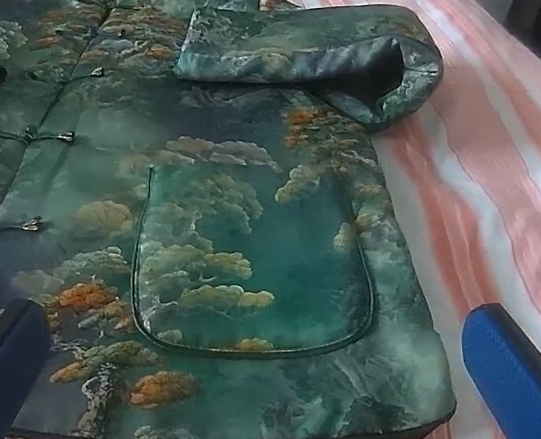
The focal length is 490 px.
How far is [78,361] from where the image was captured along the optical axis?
0.772ft

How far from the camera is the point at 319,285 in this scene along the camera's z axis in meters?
0.295

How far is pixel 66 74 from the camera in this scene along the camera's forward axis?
1.364 ft

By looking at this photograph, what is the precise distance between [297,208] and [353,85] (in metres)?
0.169

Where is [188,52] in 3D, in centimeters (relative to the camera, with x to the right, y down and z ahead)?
(-7.5, -15.3, 42.2)

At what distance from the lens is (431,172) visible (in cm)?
42.7

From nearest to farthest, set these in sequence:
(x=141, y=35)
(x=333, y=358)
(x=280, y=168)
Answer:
(x=333, y=358)
(x=280, y=168)
(x=141, y=35)

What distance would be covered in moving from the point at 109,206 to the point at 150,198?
0.093ft

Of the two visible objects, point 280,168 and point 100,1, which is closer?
point 280,168

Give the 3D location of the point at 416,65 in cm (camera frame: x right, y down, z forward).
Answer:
(13.4, -13.6, 41.0)

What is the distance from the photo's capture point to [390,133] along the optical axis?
17.94 inches

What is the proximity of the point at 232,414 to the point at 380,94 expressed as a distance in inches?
12.65

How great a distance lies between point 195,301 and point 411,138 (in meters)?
0.285

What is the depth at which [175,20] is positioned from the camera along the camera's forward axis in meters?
0.517

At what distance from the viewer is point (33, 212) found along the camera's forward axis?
0.972ft

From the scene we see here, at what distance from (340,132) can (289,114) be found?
4.6 cm

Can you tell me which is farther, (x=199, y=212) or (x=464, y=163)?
(x=464, y=163)

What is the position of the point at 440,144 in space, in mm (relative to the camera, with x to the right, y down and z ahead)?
(170, -71, 458)

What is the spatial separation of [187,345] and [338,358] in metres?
0.084

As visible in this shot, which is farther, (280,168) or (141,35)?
(141,35)

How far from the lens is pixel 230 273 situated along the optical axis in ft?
0.957

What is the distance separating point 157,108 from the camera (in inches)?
15.45

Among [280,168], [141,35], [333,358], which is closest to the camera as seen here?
[333,358]
